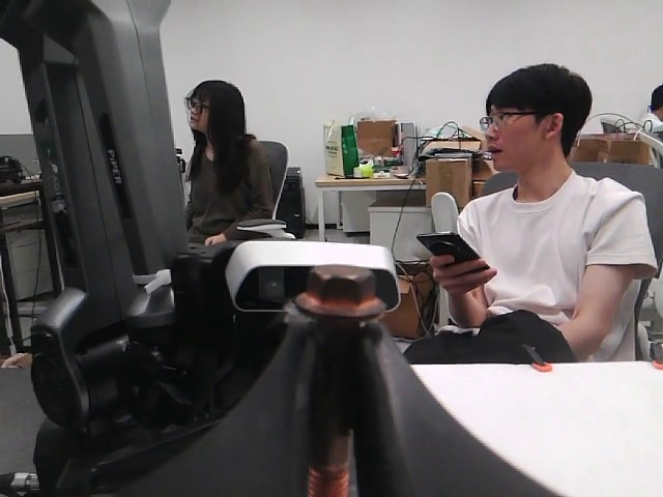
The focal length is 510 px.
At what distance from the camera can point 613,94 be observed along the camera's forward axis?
3.520 metres

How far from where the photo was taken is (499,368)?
0.625 metres

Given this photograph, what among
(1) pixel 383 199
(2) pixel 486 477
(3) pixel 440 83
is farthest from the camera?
(3) pixel 440 83

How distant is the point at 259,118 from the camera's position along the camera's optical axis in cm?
371.4

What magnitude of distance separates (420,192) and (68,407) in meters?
2.519

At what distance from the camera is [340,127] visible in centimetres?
289.8

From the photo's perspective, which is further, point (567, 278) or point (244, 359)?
point (567, 278)

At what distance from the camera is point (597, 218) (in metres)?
0.994

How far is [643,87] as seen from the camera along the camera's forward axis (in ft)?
11.492

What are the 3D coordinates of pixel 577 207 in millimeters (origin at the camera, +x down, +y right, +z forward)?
(-36, 483, 1025)

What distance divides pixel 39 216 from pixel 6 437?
2797 mm

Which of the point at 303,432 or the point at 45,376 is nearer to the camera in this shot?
the point at 303,432

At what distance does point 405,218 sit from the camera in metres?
2.770

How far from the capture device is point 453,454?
0.070 m

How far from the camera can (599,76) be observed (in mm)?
3496

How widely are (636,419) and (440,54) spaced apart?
3.340m

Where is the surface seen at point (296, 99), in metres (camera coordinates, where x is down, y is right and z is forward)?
(-0.909, -0.293, 3.661)

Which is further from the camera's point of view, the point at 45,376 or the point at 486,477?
the point at 45,376

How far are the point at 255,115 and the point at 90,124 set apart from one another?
3.469 metres

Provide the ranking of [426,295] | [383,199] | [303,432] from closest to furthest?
[303,432] < [426,295] < [383,199]

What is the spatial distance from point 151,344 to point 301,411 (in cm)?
26.4

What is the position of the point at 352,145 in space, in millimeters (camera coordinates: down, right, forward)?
(-468, 90, 2947)

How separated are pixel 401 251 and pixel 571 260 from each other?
178.7cm
